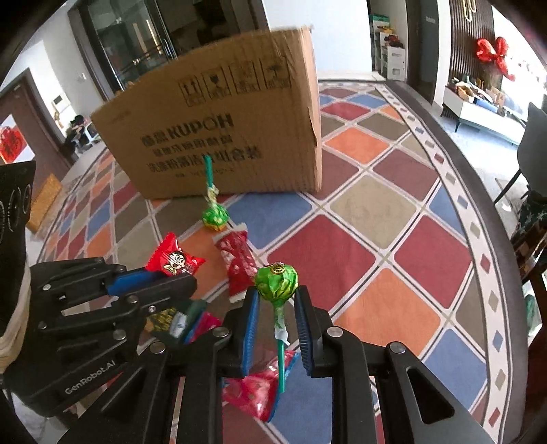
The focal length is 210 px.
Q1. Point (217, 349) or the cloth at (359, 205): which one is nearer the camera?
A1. Pretty sure it's point (217, 349).

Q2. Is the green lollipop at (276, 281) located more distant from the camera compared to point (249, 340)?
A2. yes

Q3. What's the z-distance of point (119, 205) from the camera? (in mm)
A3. Its depth is about 280 millimeters.

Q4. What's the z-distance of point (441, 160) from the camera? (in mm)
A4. That's 201 millimeters.

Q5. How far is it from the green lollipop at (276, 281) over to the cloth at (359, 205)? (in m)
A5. 0.122 meters or so.

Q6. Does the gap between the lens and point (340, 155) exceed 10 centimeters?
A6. yes

